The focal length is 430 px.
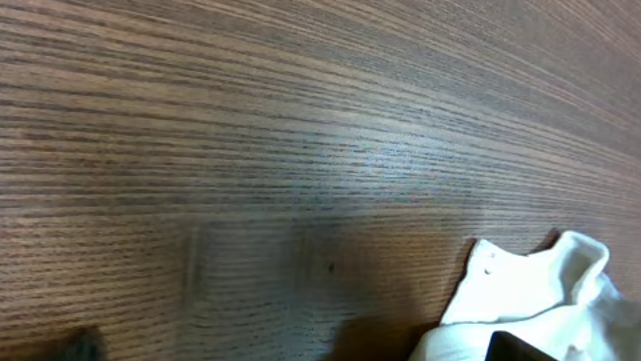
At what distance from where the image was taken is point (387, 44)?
145 millimetres

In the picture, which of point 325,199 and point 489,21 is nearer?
point 325,199

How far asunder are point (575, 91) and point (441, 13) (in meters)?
0.112

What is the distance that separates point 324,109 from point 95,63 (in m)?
0.064

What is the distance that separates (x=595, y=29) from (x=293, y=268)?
213 mm

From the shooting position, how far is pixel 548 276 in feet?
0.737

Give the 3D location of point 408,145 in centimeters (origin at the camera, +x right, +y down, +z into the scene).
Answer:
(3.1, -1.2, 15.6)

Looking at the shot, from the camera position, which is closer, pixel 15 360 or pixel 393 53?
pixel 15 360

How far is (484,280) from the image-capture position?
192mm

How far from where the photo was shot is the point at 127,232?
98 mm

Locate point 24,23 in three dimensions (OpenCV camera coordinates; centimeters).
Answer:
(-5.9, -3.1, 8.3)

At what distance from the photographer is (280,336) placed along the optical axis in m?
0.128

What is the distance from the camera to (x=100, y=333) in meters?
0.096

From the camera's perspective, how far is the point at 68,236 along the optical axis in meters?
0.090

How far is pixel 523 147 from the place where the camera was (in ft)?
0.669

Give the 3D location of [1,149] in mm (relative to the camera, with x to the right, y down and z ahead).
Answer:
(-63, -6, 82)

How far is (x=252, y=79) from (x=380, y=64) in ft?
0.158

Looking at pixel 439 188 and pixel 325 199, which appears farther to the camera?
pixel 439 188

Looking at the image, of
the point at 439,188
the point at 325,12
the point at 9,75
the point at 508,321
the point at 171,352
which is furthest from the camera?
the point at 508,321

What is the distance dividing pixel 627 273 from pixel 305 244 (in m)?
0.281

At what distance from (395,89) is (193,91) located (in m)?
0.071

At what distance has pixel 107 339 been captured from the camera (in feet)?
0.318

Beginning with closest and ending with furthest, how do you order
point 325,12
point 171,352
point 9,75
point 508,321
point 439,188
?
point 9,75 < point 171,352 < point 325,12 < point 439,188 < point 508,321
